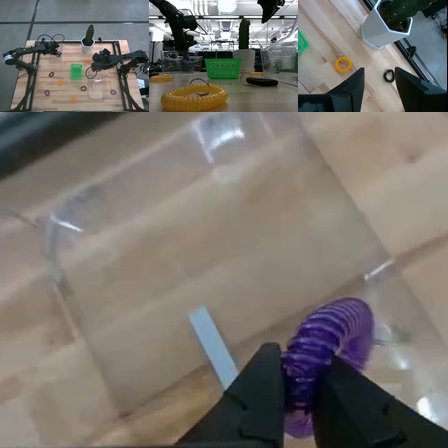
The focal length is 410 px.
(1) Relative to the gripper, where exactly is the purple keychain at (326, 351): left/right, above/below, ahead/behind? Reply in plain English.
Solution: In gripper coordinates, the offset from the fingertips to the purple keychain at (326, 351) is 0.5 cm to the right, 0.9 cm up and 0.9 cm back.
